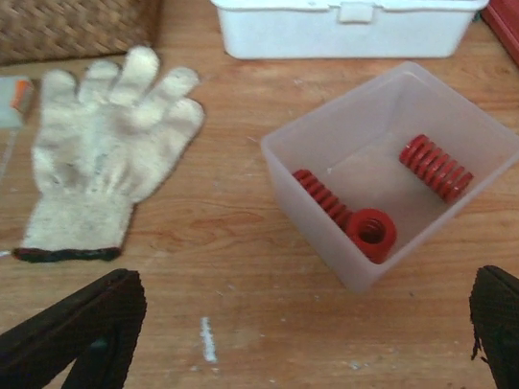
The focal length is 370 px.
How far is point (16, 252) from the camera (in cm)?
24.6
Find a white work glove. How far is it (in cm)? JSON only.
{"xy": [113, 135], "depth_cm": 29.2}
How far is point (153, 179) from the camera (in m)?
0.288
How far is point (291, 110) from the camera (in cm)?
35.1
